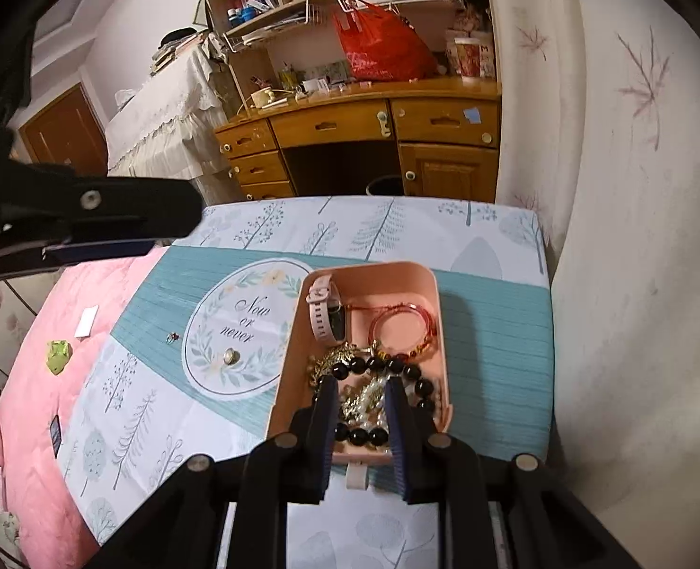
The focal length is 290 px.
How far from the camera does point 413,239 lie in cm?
35.8

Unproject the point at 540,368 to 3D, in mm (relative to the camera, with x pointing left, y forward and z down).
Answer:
(-170, 211, 72)

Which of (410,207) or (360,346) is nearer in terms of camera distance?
(360,346)

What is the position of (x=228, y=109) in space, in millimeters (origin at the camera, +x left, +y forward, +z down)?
(626, 1199, -909)

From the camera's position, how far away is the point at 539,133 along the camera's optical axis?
374mm

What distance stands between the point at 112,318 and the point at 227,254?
0.586 m

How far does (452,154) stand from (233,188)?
110.5cm

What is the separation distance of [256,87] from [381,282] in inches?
58.43

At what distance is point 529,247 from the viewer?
1.007ft

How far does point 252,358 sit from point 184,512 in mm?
265

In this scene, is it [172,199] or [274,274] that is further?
[274,274]

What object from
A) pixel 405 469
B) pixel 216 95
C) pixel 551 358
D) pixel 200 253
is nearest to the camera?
pixel 405 469

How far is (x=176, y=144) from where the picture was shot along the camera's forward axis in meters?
1.133

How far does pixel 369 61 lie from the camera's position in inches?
31.72

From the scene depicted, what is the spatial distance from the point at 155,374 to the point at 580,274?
1.593ft

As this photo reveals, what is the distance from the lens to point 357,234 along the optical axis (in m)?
0.391

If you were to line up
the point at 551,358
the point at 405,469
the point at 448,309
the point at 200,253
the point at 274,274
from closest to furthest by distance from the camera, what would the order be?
the point at 405,469 < the point at 551,358 < the point at 448,309 < the point at 274,274 < the point at 200,253

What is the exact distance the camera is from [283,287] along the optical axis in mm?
356

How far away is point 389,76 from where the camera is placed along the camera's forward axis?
85.0 cm

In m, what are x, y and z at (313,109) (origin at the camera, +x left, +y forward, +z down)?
(0.133, 0.891, -0.626)

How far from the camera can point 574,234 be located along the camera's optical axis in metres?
0.194

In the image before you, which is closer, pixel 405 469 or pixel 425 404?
pixel 405 469

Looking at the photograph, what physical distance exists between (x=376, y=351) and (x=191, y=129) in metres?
1.445
